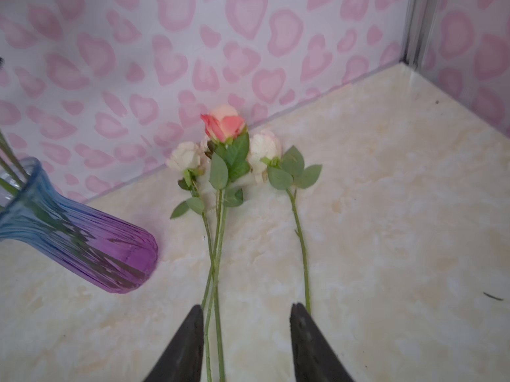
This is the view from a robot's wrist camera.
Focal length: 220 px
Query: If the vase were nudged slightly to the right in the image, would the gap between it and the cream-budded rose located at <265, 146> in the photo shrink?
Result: yes
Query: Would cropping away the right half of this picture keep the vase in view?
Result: yes
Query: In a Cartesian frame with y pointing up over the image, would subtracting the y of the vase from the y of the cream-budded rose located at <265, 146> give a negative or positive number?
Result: positive
